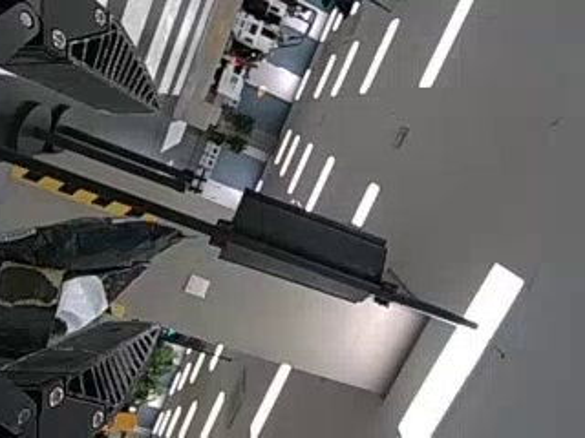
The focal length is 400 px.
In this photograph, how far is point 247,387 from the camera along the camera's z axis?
5.960m

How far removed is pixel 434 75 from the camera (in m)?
3.911

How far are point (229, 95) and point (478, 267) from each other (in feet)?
23.638

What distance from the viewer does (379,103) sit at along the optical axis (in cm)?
521.7

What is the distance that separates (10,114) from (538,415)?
9.145 ft

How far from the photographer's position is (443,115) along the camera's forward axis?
136.78 inches

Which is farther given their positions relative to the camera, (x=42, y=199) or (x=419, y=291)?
(x=419, y=291)

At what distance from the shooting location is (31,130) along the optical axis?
2104 mm

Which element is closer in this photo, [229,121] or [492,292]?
[492,292]

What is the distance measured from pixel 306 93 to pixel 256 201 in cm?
943.8

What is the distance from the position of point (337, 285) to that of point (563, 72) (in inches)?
75.76

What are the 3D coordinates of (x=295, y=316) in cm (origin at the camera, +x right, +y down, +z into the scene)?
(1.9, 61.5, 249.3)

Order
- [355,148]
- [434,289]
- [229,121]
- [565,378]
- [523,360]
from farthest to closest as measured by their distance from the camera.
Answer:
[229,121] → [355,148] → [434,289] → [523,360] → [565,378]

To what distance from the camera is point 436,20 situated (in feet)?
14.547

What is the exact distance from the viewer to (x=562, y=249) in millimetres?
1892

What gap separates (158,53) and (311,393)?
366.1cm

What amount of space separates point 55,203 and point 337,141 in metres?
4.937

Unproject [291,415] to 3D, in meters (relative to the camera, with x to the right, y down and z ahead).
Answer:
(-0.007, 2.083, 4.184)

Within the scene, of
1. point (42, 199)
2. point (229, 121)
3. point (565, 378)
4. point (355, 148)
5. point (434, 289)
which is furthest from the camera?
point (229, 121)

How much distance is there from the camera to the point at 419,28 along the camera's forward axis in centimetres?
484.8

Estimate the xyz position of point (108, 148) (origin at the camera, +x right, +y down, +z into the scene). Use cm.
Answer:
(-115.0, -44.2, 249.2)

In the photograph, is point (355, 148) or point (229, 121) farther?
point (229, 121)

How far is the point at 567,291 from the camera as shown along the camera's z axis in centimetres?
177.7
